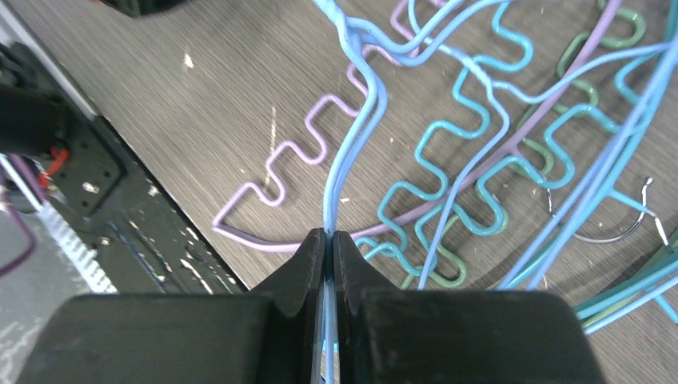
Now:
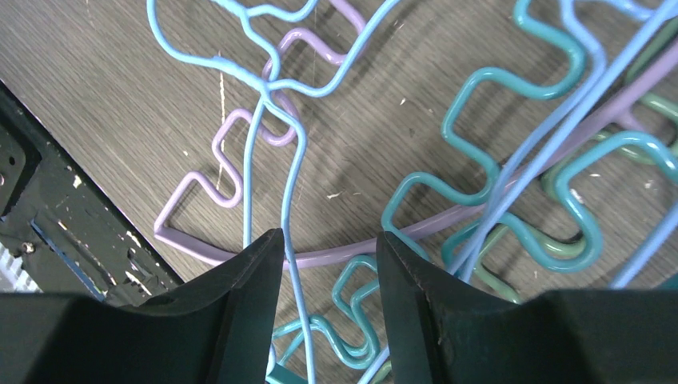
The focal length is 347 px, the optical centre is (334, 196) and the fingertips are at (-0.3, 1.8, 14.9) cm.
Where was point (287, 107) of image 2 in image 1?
[319, 141]
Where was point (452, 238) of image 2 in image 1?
[421, 221]
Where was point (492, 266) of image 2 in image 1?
[448, 245]
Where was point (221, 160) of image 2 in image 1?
[272, 174]
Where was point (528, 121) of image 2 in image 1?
[466, 153]
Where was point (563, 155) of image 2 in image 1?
[484, 172]
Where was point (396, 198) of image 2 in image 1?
[385, 199]
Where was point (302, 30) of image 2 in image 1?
[331, 95]
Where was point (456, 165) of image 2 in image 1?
[424, 179]
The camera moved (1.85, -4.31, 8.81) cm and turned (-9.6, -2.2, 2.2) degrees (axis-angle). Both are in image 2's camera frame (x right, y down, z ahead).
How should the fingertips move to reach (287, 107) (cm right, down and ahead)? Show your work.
Same point in image 1: (319, 141)
Lens distortion: small
Without the rotation = (319, 141) rotated by (9.6, 2.2, -2.2) degrees = (329, 80)
Disparity in x = 329 - 287 = 42 px
Pixels from centre = 329 - 334 = -5 px
Depth = (focal length * move right - pixels from centre * move ahead) / disparity = (347 * 1.85 - (-5) * 8.81) / 42 = (641.95 - (-44.05)) / 42 = 686 / 42 = 16.3 cm
Right of the camera = (x - centre x) * depth / focal length = (287 - 334) * 16.3 / 347 = -2.2 cm
Down from the camera = (y - centre y) * depth / focal length = (107 - 196) * 16.3 / 347 = -4.2 cm
Offset = (right, down, depth) - fingertips = (-2.2, -4.2, 16.3) - (-0.3, 1.8, 14.9) = (-1.9, -6.0, 1.4) cm
Between the fingers? no
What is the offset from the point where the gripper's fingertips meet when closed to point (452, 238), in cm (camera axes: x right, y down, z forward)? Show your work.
Same point in image 1: (421, 221)
Lens distortion: small
Without the rotation = (421, 221) rotated by (9.6, 2.2, -2.2) degrees = (435, 159)
Disparity in y = 159 - 238 = -79 px
Pixels from centre = 159 - 196 = -37 px
Depth = (focal length * move down - pixels from centre * move ahead) / disparity = (347 * (-4.31) - (-37) * 8.81) / (-79) = (-1495.57 - (-325.97)) / (-79) = -1169.6 / (-79) = 14.8 cm
Right of the camera = (x - centre x) * depth / focal length = (452 - 334) * 14.8 / 347 = 5.0 cm
Down from the camera = (y - centre y) * depth / focal length = (238 - 196) * 14.8 / 347 = 1.8 cm
Offset = (right, down, depth) - fingertips = (5.0, 1.8, 14.8) - (-0.3, 1.8, 14.9) = (5.3, 0.0, -0.1) cm
Between the fingers? no
